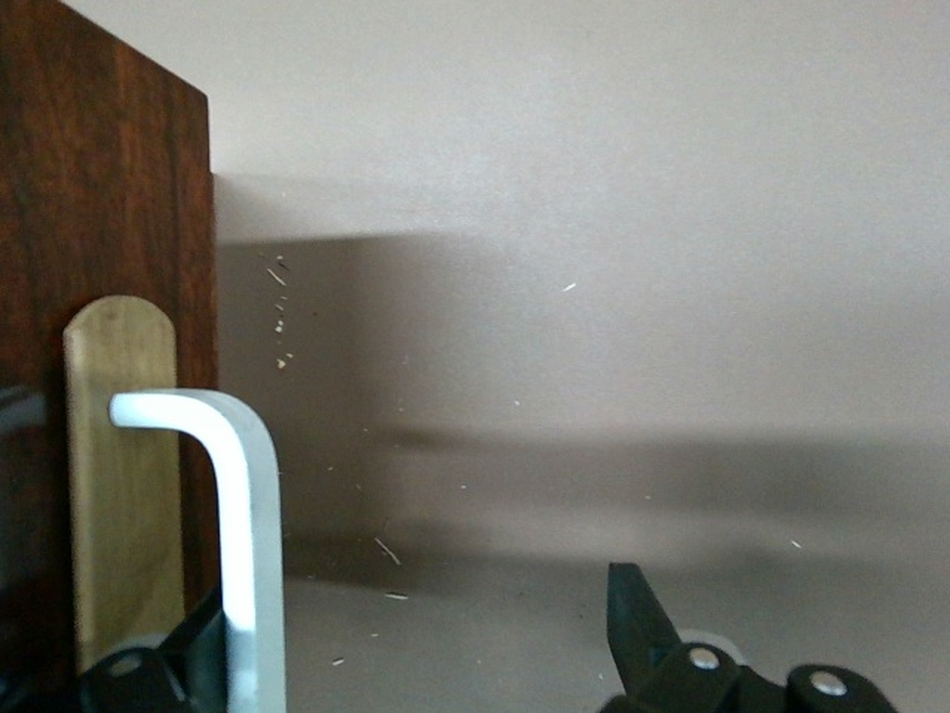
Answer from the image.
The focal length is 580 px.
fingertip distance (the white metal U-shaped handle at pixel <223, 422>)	0.080 m
